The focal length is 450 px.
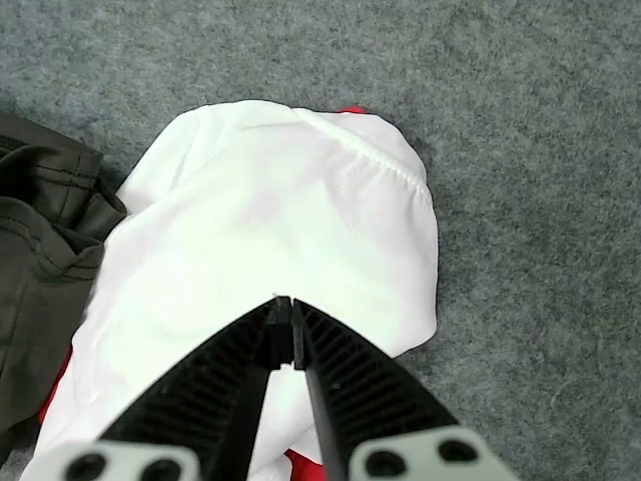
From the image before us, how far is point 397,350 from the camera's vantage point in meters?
0.198

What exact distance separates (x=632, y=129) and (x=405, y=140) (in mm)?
119

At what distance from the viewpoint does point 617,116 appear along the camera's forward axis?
23.6 cm

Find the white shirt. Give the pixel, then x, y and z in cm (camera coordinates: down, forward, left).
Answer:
(280, 230), at (-0.2, 20.6, 1.2)

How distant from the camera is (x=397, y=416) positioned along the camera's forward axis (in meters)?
0.083

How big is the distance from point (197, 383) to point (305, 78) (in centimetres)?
19.4

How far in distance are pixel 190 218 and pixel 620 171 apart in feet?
0.723

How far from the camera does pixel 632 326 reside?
23.8 cm

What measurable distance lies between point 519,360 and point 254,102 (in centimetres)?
19.5

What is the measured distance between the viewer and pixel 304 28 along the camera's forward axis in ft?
0.814

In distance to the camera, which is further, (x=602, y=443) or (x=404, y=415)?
(x=602, y=443)

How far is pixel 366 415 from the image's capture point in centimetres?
8.4

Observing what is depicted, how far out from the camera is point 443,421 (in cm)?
8.1

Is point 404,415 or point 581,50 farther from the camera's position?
point 581,50

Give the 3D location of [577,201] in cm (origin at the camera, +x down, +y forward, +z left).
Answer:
(-1.8, 23.8, -14.1)

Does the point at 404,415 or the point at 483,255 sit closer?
the point at 404,415

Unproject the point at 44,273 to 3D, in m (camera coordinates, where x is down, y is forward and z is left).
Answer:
(0.018, 0.220, 0.127)

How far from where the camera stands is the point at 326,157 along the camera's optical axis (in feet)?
0.712
